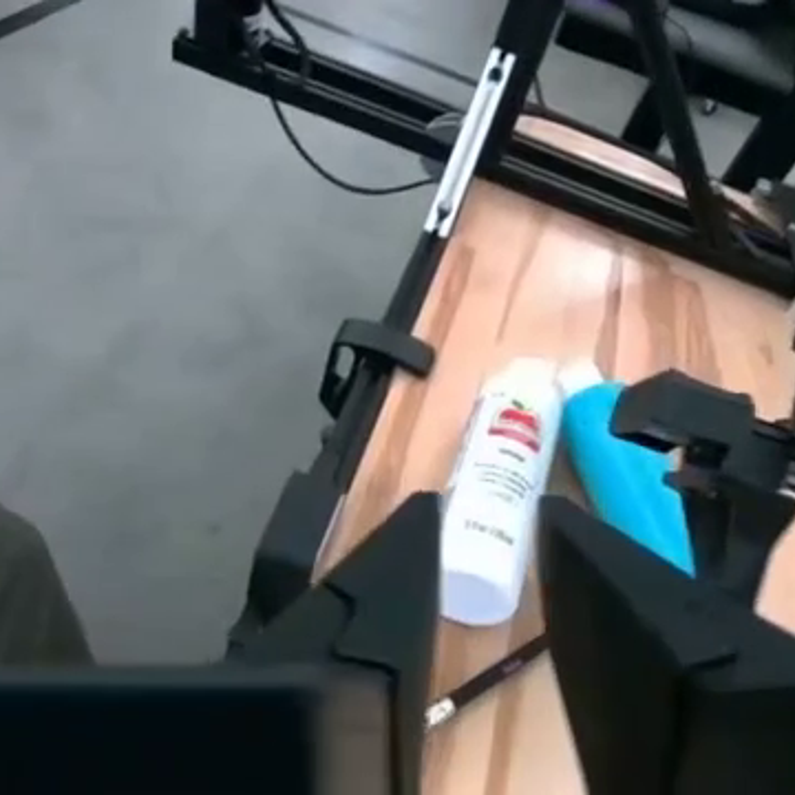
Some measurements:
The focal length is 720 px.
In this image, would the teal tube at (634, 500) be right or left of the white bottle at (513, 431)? Right.
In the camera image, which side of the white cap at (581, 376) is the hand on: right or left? Left.
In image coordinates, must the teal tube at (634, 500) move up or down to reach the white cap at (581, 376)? Up.
